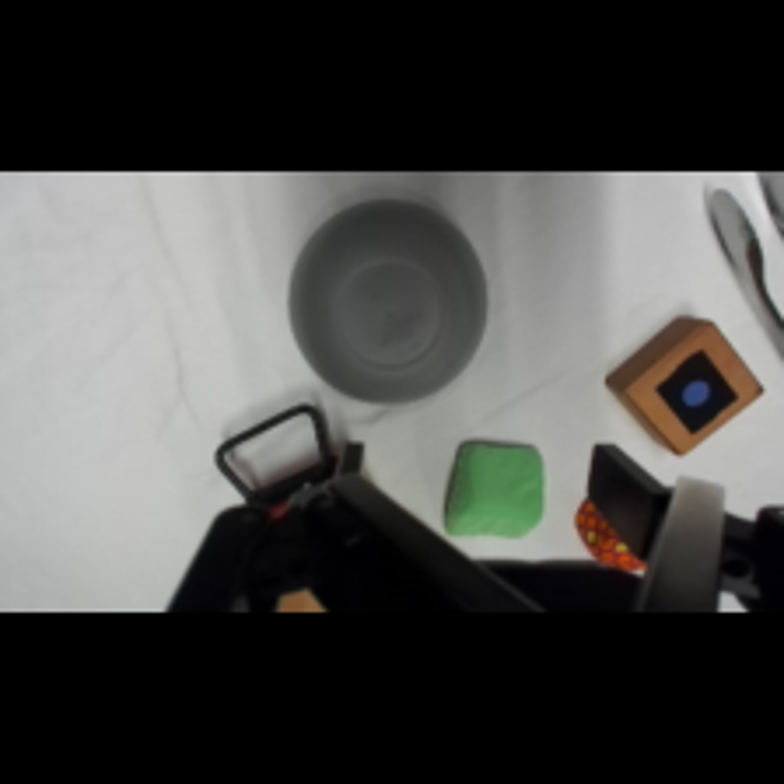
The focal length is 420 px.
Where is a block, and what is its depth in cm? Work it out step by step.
Position in the image: (684, 386)
Opposite edges: (652, 344), (719, 425)
Size in pixels = sqrt((719 - 652)^2 + (425 - 344)^2) = 105 px
Physical size: about 9.2 cm
Distance = focal length * physical size / size in pixels = 420 * 9.2 / 105 = 36.8 cm
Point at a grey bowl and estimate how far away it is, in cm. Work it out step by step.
Position in the image: (386, 302)
Opposite edges: (388, 201), (388, 400)
Size in pixels = 400 - 201 = 199 px
Physical size: about 15.8 cm
Distance = focal length * physical size / size in pixels = 420 * 15.8 / 199 = 33.3 cm
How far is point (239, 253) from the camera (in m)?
0.359
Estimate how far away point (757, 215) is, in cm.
36.1
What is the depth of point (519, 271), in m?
0.369
